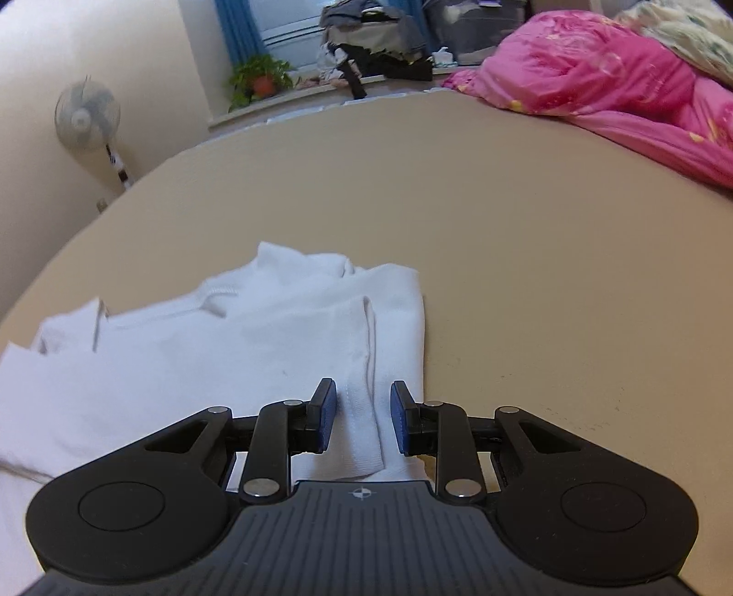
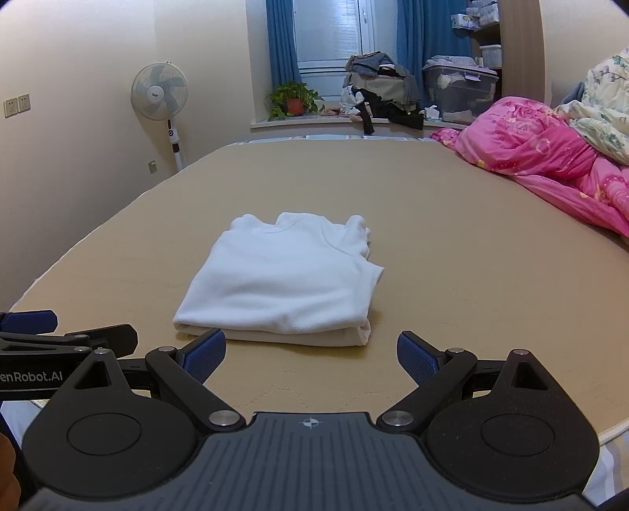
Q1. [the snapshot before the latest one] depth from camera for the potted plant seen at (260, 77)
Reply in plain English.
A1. From where the picture was taken, the potted plant seen at (260, 77) is about 64 inches away.

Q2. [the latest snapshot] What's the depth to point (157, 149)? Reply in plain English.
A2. Point (157, 149) has a depth from the camera of 73 inches.

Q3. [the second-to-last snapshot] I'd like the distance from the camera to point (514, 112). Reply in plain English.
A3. The camera depth at point (514, 112) is 27 inches.

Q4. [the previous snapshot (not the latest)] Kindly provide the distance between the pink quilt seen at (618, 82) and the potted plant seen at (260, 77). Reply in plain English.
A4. The Euclidean distance from the pink quilt seen at (618, 82) to the potted plant seen at (260, 77) measures 74 inches.

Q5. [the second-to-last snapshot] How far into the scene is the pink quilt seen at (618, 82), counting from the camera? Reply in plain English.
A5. The range from the camera to the pink quilt seen at (618, 82) is 17 inches.

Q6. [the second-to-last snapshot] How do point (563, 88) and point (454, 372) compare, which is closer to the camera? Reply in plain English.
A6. In the depth comparison of point (563, 88) and point (454, 372), the closer one is point (454, 372).

